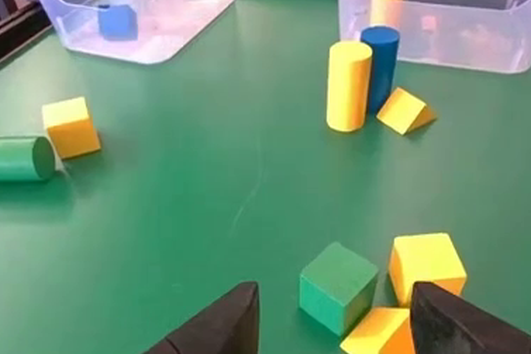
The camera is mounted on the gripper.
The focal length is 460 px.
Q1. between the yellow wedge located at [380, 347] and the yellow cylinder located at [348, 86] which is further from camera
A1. yellow cylinder

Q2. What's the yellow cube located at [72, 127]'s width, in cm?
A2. 3.3

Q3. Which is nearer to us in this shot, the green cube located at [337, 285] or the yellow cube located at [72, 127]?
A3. green cube

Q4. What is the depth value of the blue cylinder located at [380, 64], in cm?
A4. 34.2

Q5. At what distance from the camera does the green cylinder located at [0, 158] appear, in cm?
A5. 30.7

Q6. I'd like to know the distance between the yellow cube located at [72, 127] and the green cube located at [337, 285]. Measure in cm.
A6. 23.4

